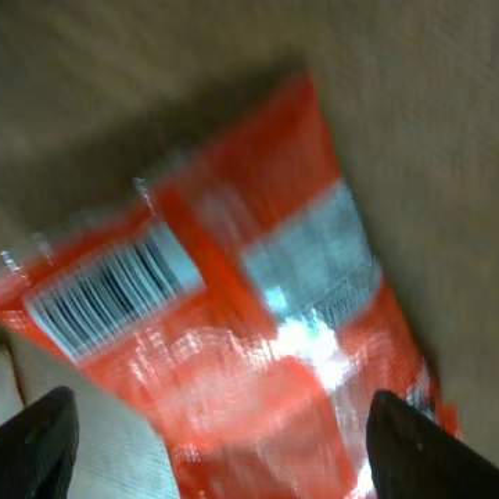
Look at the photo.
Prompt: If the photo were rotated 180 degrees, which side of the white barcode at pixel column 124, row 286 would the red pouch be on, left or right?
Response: Left.

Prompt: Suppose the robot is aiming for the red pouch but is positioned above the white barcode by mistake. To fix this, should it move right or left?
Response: Right.

